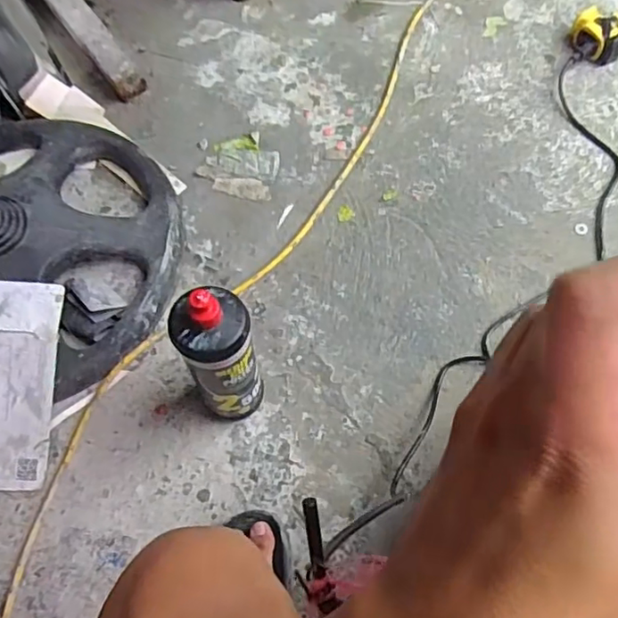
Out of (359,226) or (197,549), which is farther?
(359,226)

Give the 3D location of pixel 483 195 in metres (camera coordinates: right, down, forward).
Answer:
(0.272, -0.173, 0.923)

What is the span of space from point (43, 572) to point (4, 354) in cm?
29.4

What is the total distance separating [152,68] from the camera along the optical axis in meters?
1.121

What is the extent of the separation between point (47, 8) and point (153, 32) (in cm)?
19.4

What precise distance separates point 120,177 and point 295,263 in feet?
1.080

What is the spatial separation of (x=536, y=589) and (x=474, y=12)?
1.149m

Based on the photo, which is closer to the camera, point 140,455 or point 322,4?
point 140,455

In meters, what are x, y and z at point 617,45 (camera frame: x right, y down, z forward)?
(0.514, -0.433, 0.999)

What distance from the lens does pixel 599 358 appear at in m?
0.135

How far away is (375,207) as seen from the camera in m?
0.934

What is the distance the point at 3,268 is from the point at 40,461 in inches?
10.80

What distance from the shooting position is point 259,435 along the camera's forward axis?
79.0 centimetres

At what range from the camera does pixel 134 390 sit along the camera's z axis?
0.843 m

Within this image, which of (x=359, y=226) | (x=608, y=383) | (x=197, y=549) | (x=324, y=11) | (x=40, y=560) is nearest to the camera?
(x=608, y=383)

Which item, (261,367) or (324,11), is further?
(324,11)

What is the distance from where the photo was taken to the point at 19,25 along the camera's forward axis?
1034 mm

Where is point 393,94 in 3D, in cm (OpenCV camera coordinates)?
(14.6, -35.5, 103.3)

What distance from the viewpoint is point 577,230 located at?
879 mm

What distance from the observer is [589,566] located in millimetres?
143

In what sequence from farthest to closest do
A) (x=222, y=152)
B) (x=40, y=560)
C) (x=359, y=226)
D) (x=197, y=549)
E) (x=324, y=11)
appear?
(x=324, y=11)
(x=222, y=152)
(x=359, y=226)
(x=40, y=560)
(x=197, y=549)

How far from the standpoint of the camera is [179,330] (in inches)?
24.30

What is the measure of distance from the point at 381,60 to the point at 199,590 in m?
0.989
